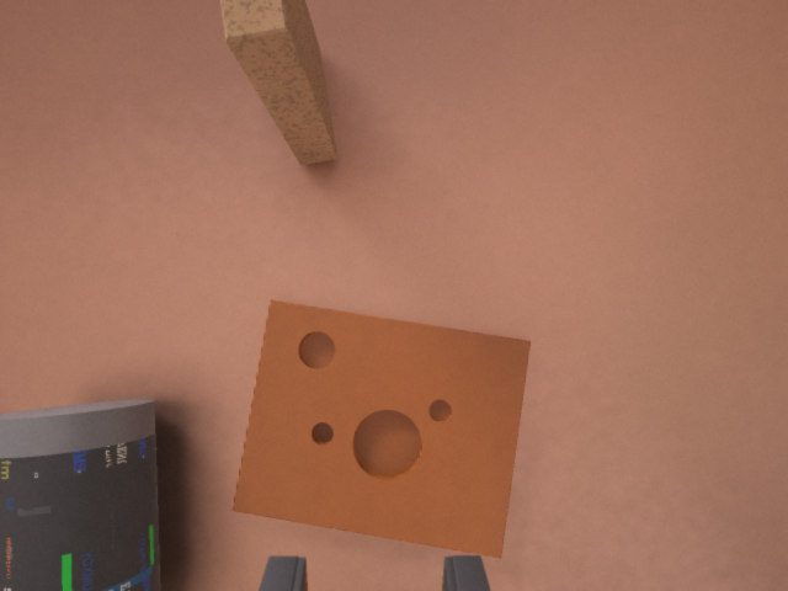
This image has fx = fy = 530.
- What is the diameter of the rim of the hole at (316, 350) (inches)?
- 0.7 inches
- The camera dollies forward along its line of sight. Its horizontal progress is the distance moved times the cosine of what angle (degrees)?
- 84 degrees
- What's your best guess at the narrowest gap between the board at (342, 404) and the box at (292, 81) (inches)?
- 2.9 inches
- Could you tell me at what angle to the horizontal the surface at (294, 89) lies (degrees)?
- 90 degrees
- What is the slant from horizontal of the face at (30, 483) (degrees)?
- 5 degrees
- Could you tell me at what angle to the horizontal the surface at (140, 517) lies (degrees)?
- 79 degrees
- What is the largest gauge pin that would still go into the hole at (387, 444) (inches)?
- 1.3 inches
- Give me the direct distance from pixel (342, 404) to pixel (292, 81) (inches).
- 5.8 inches
